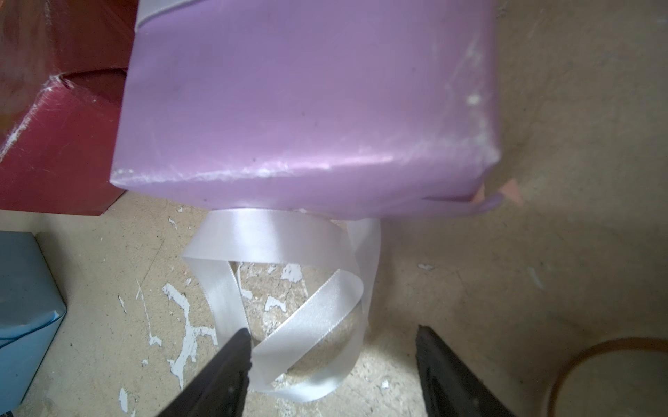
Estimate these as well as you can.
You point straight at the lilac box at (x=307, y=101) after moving 0.8cm left and 8.3cm up.
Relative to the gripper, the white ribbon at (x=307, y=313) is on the left.
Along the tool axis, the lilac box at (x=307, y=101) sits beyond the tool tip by 1.0cm.
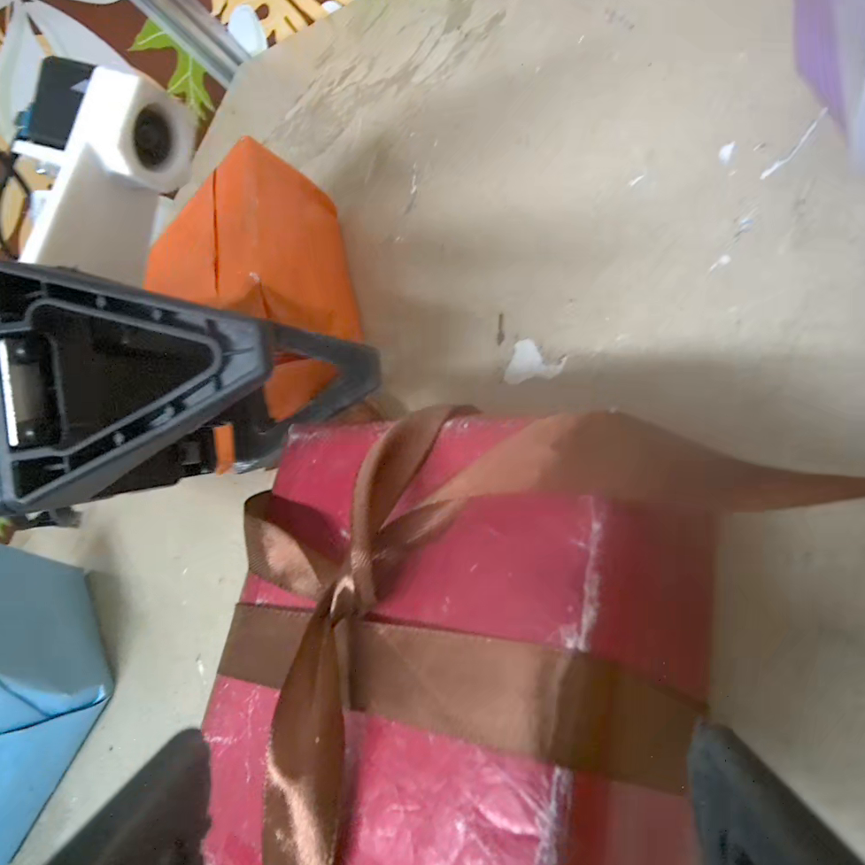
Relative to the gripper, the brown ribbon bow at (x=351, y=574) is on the left.
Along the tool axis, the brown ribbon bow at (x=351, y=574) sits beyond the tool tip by 6.7cm.
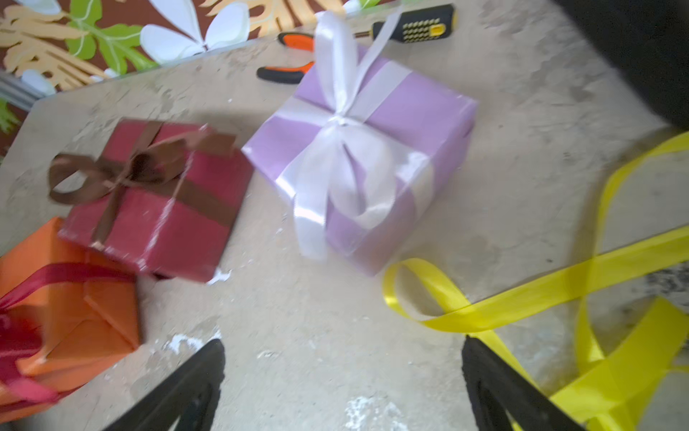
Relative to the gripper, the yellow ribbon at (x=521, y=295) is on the right.
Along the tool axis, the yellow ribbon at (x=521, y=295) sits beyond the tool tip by 7.8cm.
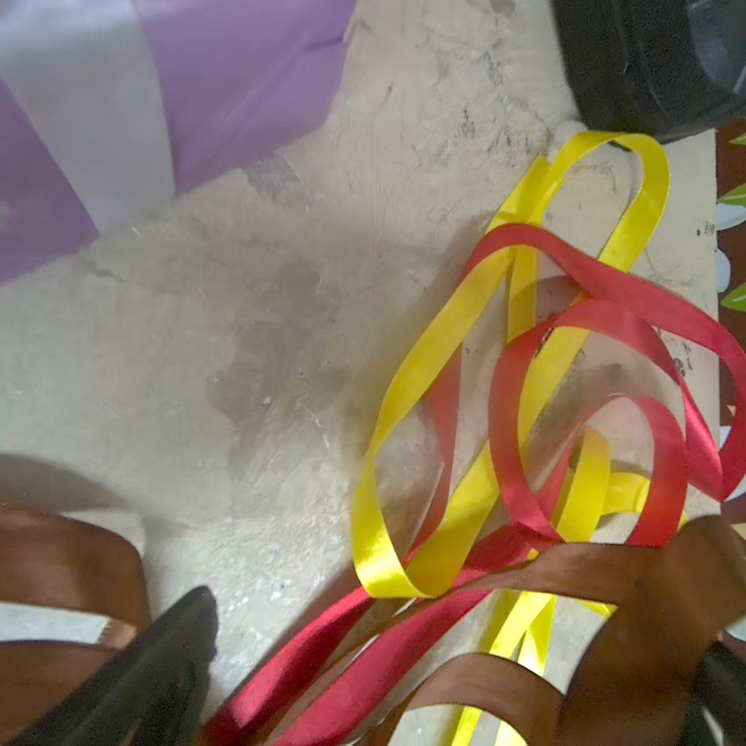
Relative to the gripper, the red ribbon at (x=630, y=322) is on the right.
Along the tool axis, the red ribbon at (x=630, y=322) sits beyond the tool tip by 13.7cm.
